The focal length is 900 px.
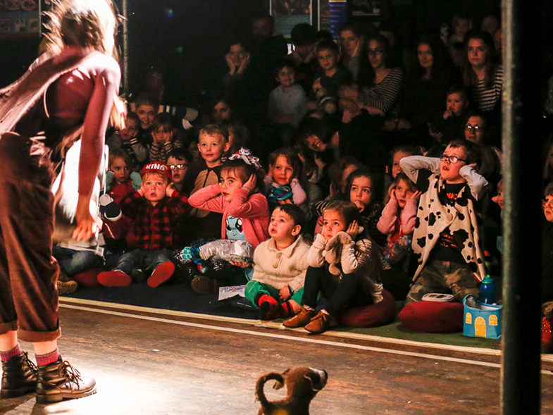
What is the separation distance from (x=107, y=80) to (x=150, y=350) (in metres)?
1.57

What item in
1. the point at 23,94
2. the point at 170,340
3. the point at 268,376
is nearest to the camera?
the point at 268,376

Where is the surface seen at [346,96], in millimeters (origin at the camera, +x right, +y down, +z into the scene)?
(544, -863, 7074)

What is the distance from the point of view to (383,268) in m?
5.84

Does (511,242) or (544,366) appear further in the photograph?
(544,366)

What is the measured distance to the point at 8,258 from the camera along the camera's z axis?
3.71 m

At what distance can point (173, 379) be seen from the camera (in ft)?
13.5

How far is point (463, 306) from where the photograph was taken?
5.04 metres

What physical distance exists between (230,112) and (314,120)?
800 mm

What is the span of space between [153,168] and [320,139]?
51.4 inches

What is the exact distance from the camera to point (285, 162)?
20.7ft

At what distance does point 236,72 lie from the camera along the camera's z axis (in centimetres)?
773

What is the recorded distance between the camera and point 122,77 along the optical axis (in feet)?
26.1

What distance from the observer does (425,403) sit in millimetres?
3764

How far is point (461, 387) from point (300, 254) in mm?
1740

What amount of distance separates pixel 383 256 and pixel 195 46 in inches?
136

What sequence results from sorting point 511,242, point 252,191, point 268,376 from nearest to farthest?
point 511,242 → point 268,376 → point 252,191

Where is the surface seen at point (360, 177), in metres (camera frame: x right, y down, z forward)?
(0.56, -0.20, 6.11)

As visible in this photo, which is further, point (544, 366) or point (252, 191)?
point (252, 191)

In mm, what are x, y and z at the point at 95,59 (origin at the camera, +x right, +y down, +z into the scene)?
(-752, -615, 3732)

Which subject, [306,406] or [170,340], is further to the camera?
[170,340]

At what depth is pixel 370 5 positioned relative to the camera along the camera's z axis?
831 cm

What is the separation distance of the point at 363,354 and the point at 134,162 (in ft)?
11.2
